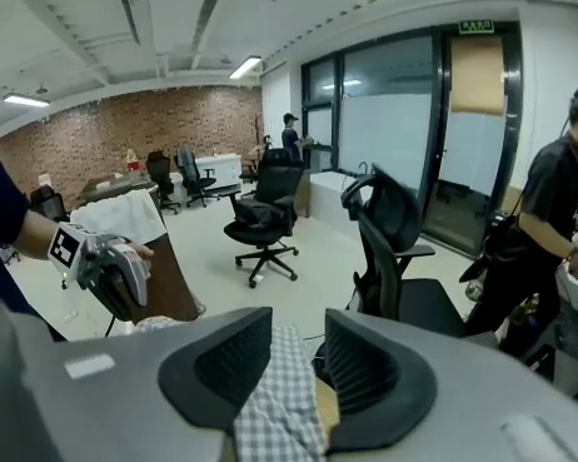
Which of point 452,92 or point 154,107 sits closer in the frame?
point 452,92

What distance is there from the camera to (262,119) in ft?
14.171

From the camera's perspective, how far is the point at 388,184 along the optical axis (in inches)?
17.32

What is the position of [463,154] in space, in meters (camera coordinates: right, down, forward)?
(1.945, -0.823, 1.522)

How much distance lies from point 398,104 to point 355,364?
286.5 centimetres

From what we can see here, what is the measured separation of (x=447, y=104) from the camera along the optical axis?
56.79 inches

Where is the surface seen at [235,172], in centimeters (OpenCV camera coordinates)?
(-123.8, -134.5, 416.8)

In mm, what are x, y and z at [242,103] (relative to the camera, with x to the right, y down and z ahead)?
(-1166, -3044, 3923)

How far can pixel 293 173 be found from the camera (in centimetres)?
170.8

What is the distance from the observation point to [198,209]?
132.14 inches

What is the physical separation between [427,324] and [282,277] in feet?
4.294

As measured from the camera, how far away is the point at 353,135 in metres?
2.717

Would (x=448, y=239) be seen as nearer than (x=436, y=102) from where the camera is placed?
No

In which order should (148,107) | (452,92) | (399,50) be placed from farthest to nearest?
(148,107) > (399,50) > (452,92)

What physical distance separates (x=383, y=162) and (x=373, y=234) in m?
2.556

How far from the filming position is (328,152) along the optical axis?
10.840 feet

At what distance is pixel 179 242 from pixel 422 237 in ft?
10.866

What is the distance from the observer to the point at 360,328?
0.083 meters

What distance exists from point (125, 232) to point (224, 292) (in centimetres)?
109.8

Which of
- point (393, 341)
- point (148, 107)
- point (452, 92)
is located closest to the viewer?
point (393, 341)

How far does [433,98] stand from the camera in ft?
4.932

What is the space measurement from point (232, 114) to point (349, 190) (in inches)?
179.64

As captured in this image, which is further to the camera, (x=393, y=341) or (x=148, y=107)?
(x=148, y=107)
